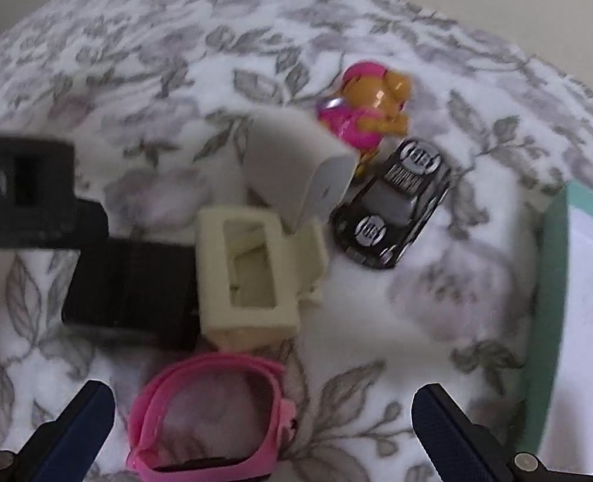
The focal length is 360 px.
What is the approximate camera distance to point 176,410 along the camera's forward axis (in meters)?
0.124

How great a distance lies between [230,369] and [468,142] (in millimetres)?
184

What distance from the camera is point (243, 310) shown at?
0.388 feet

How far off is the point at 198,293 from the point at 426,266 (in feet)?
0.326

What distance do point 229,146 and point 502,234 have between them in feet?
0.507

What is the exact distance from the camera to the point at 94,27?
0.330 meters

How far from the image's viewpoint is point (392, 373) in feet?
0.433

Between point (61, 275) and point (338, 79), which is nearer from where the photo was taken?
point (61, 275)

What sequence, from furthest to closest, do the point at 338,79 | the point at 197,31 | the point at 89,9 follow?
the point at 89,9
the point at 197,31
the point at 338,79

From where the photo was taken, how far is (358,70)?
0.598 ft

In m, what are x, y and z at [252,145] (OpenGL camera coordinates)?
(-0.019, 0.043, -0.157)

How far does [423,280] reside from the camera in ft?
0.501

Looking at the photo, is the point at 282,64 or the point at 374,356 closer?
the point at 374,356

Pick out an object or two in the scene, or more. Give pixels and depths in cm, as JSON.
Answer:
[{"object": "teal-rimmed white tray", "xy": [547, 311], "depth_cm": 12.6}]

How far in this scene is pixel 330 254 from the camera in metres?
0.160

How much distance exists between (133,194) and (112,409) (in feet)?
0.401

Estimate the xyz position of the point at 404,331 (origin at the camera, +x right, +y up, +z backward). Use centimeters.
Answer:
(4.5, -3.6, -14.1)

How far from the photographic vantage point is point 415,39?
0.266 m
